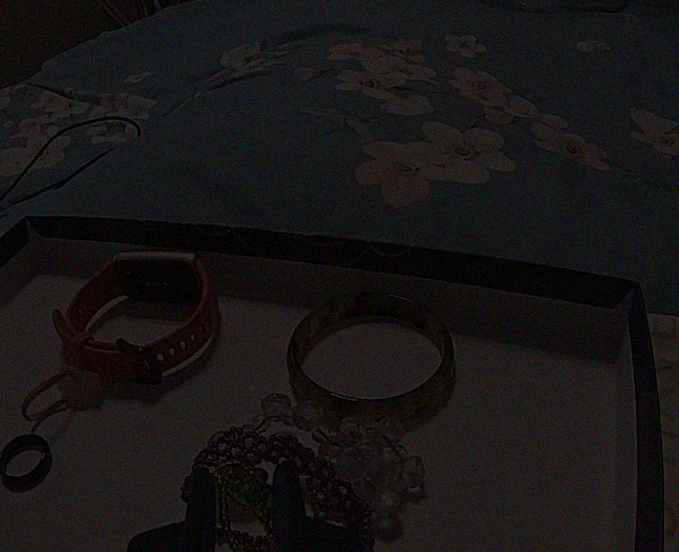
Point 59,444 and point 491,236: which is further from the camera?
point 491,236
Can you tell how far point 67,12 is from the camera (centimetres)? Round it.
about 235 centimetres
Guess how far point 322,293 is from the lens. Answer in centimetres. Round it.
about 24 centimetres
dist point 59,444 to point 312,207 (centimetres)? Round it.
about 28 centimetres
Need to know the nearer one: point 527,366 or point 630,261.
point 527,366
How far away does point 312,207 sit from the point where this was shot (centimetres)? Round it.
about 44 centimetres
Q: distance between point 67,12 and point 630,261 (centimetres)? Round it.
about 278 centimetres
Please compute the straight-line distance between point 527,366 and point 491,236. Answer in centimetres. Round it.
about 20 centimetres
